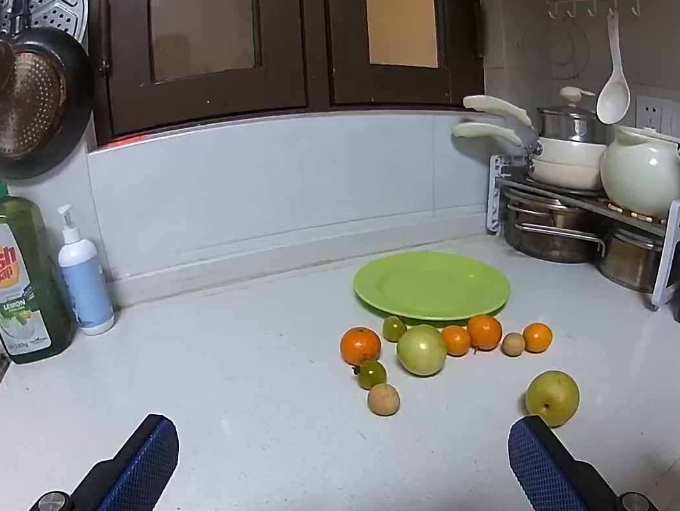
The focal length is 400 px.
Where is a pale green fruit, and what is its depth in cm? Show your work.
Pixel: (421, 351)
Endpoints: (413, 326), (429, 376)
Apparent span = √((429 − 413)² + (376 − 326)²) = 52 px
Physical span ≈ 5.1 cm
Depth = focal length × physical span / apparent span = 400 × 5.1 / 52 = 39.2 cm
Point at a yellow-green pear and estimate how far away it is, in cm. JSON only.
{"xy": [552, 398], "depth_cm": 29.2}
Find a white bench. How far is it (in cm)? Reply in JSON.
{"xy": [250, 448], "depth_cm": 31.4}
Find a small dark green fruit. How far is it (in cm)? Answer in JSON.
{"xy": [371, 374], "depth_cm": 37.0}
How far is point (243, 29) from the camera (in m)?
0.544
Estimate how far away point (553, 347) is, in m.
0.419
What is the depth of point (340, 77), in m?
0.628
